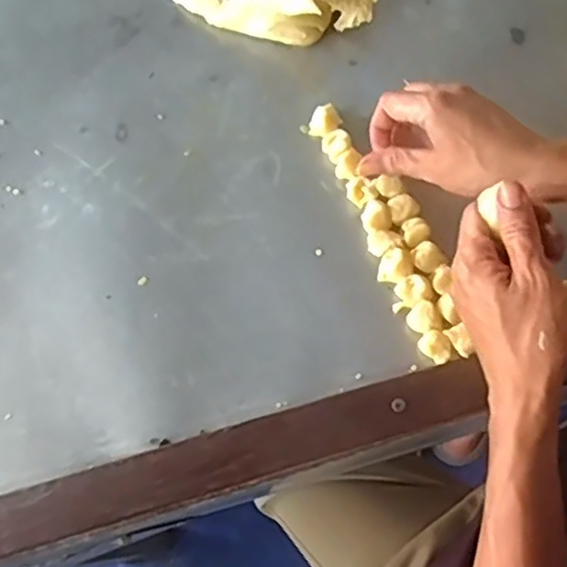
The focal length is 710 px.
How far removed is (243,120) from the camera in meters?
0.558

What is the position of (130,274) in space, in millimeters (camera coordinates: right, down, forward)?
(-108, -6, 513)

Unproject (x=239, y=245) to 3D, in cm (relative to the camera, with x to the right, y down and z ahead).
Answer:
(-3.2, -2.8, 52.0)

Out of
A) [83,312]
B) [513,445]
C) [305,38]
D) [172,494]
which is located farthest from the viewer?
[305,38]

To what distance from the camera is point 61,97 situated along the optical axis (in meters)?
0.567

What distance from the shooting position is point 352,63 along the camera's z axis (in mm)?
565

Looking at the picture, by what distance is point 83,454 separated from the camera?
471 millimetres

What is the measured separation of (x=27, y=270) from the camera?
52.2 cm

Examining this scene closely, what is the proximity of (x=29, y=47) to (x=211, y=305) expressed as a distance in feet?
0.880

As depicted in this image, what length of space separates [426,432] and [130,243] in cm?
24.8

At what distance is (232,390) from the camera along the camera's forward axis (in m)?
0.477

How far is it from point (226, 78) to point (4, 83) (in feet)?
0.571

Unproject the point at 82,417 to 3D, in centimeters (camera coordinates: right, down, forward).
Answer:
(-13.2, 8.9, 48.2)

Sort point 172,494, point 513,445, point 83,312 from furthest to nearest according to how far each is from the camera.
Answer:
point 83,312
point 172,494
point 513,445

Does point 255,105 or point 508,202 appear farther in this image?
point 255,105

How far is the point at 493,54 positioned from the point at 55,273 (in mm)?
378

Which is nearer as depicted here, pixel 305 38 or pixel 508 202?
pixel 508 202

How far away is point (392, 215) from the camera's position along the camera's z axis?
19.74 inches

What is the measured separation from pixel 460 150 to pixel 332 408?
0.188 meters

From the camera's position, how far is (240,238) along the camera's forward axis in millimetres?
522

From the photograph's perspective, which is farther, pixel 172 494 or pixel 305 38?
pixel 305 38

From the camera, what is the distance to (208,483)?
1.481ft

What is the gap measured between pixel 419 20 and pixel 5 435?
1.449 ft
